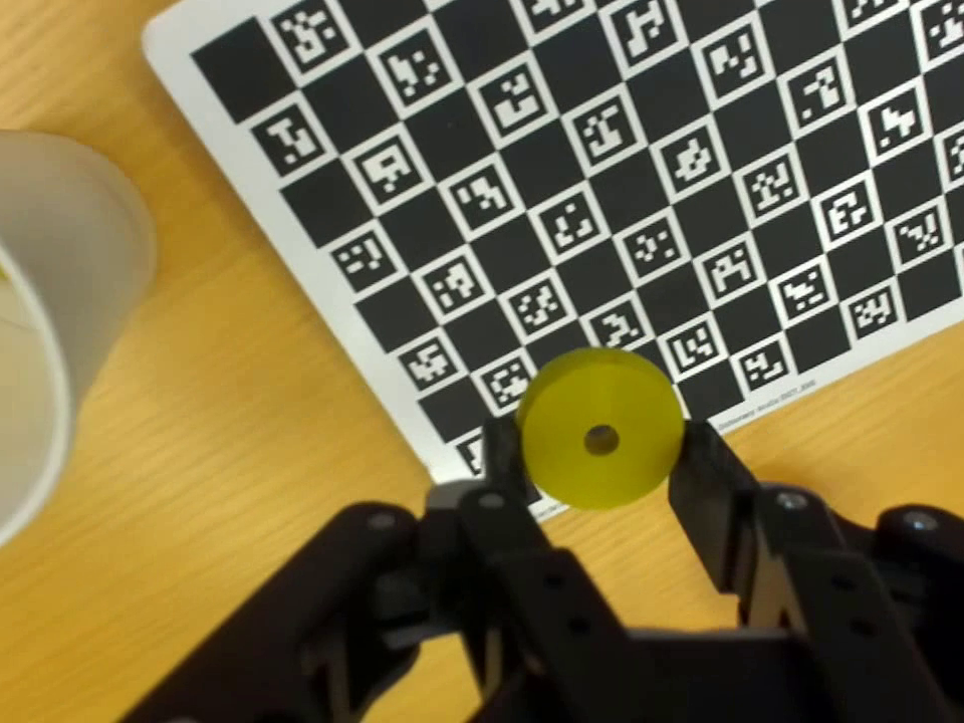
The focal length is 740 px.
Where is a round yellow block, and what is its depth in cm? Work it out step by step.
Location: (597, 415)
Edges: (585, 348), (617, 505)
Span in the image = √((617 - 585)² + (505 - 348)²) = 160 px
Real span ≈ 3.6 cm
Depth = focal length × real span / span in the image = 740 × 3.6 / 160 = 16.6 cm
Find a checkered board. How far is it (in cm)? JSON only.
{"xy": [731, 187], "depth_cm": 22.3}
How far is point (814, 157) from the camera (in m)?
0.22
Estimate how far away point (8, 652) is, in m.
0.28
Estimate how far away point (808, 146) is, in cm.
22.0
